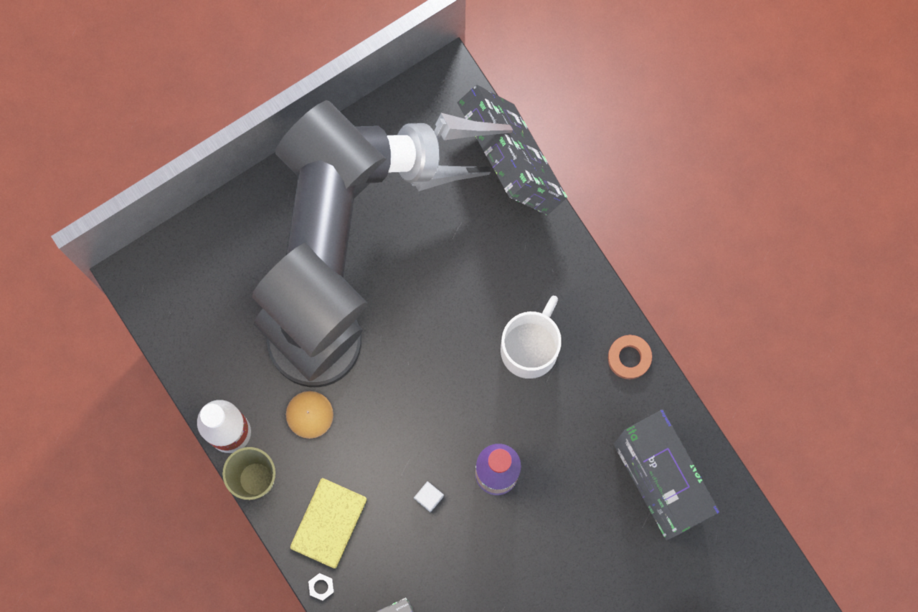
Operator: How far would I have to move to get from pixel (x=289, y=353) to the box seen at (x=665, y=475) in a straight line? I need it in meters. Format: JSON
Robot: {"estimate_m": 0.52}
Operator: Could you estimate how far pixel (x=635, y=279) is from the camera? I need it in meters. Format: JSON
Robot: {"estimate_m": 4.06}
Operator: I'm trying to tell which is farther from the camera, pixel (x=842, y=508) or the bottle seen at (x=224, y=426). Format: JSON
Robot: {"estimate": "pixel (x=842, y=508)"}
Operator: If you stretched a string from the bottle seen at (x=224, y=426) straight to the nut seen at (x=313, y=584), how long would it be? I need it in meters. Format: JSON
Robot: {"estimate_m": 0.29}
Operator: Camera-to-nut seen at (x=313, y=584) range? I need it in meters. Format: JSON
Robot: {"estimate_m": 3.11}
